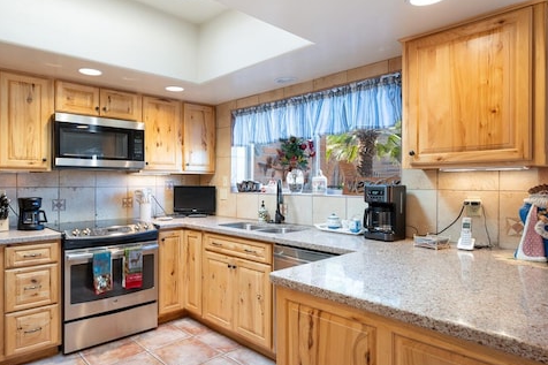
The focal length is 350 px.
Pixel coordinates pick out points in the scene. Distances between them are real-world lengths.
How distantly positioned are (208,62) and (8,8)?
1.40 meters

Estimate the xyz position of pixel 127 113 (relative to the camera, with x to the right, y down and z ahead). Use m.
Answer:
(-1.37, -0.64, 3.13)

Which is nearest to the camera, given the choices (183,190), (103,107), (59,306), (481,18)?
(481,18)

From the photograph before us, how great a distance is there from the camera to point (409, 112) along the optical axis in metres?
2.11

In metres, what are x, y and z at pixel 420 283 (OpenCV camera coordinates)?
(0.54, 0.38, 1.38)

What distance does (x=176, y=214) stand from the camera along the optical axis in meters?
3.69

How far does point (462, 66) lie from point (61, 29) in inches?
94.6

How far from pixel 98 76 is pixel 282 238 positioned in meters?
1.93

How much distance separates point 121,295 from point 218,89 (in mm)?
1964

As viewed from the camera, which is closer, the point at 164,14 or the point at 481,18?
the point at 481,18

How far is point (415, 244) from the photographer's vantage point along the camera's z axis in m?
2.14

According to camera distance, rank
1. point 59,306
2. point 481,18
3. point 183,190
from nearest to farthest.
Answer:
1. point 481,18
2. point 59,306
3. point 183,190

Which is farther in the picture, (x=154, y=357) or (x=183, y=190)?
(x=183, y=190)

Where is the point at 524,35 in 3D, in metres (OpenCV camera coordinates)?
(1.13, -0.67, 1.74)

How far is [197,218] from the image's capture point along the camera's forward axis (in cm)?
355

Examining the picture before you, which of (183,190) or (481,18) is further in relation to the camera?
(183,190)

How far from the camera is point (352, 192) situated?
9.32 feet

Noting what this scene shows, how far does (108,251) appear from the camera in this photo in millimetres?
2594

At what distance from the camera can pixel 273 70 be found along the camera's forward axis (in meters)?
2.71

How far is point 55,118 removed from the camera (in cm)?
259

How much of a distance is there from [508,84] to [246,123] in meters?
2.25

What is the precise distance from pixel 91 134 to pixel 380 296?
8.45ft

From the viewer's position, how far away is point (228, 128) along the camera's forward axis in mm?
3742
